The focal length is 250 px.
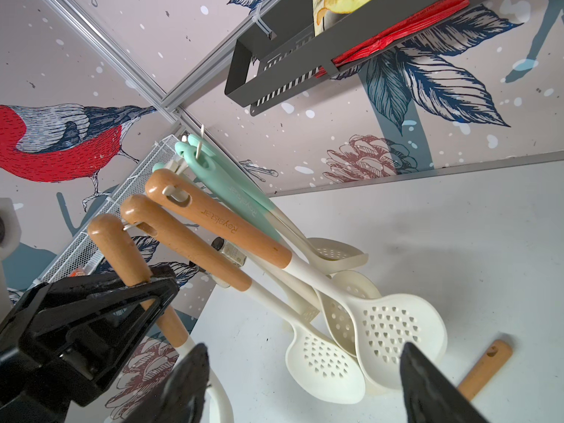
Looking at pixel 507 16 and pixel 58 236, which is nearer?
pixel 507 16

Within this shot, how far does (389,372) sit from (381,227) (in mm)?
323

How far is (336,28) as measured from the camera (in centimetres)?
27.6

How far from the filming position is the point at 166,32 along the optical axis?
1.987 feet

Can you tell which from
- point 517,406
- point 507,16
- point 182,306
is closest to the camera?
point 517,406

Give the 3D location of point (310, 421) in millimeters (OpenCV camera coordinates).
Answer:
(49, 329, 414)

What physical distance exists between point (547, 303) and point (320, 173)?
1.853ft

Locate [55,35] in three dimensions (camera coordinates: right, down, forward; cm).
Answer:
(-53.3, -38.7, 63.6)

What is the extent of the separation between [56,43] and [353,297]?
850 mm

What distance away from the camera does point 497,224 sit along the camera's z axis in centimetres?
39.2

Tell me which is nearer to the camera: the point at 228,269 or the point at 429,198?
the point at 228,269

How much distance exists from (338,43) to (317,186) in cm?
53.7

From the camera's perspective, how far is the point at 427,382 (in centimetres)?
7.6

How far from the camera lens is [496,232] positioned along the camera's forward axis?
1.270 feet

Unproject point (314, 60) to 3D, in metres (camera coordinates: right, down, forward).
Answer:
(0.043, -0.183, 0.322)

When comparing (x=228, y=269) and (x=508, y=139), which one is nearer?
(x=228, y=269)

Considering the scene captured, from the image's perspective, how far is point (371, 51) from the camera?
295 mm

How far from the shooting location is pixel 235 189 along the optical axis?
22.6 cm

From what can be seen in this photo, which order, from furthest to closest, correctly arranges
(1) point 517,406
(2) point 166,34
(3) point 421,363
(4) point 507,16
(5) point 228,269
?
(2) point 166,34, (4) point 507,16, (1) point 517,406, (5) point 228,269, (3) point 421,363

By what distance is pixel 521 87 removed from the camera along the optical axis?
0.386 m

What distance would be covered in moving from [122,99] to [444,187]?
84.3 cm

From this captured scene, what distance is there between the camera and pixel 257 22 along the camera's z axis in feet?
1.408

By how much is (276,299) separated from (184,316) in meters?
0.663
